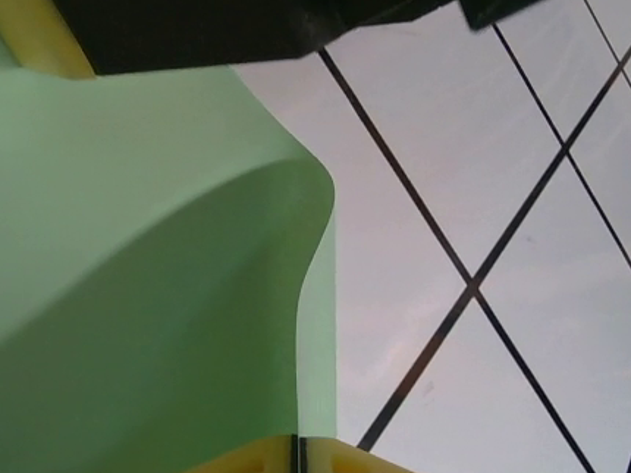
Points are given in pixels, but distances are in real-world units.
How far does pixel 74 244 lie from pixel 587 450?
0.18 meters

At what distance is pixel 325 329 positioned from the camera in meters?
0.14

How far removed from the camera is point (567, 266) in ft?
0.74

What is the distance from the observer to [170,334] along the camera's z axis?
0.12m

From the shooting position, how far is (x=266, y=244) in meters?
0.14

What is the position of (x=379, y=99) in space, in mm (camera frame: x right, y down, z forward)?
(19, -42, 181)

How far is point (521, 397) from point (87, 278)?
0.14 metres

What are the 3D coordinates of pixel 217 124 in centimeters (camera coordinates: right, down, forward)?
(-2.3, -2.7, 13.9)

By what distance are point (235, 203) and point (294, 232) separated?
0.02 metres

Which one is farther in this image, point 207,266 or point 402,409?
point 402,409

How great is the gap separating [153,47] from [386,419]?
0.11 meters

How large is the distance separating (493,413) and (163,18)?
14.8cm

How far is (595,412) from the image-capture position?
0.21 meters

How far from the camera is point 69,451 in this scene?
10.0cm

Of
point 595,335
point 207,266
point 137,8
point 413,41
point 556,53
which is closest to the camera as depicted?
point 137,8

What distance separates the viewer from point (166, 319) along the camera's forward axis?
11.7 centimetres

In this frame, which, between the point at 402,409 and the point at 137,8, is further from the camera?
the point at 402,409

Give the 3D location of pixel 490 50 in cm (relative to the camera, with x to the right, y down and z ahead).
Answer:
(6.9, -7.3, 23.2)

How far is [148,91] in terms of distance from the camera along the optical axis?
5.12 inches

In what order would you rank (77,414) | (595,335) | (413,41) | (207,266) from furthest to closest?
(595,335) → (413,41) → (207,266) → (77,414)

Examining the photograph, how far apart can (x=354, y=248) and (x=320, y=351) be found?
0.102ft

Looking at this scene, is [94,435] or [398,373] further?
[398,373]

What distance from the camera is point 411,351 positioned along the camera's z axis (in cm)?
16.0
